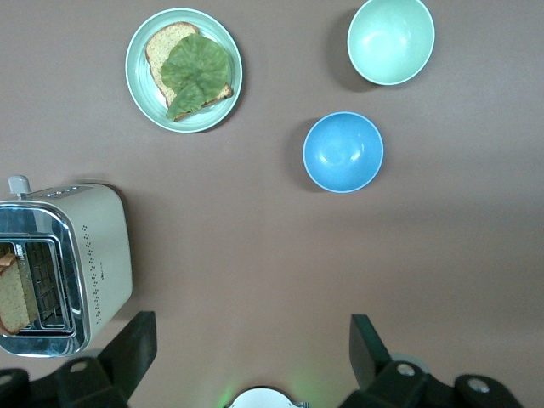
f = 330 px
<question>Is the horizontal gap from the green bowl at <392, 31> to the left edge bigger than half the image width?
A: no
B: yes</question>
<answer>B</answer>
<question>Of right or left, which half of the picture contains the green bowl at <392, 31>?
A: right
B: left</question>
<answer>A</answer>
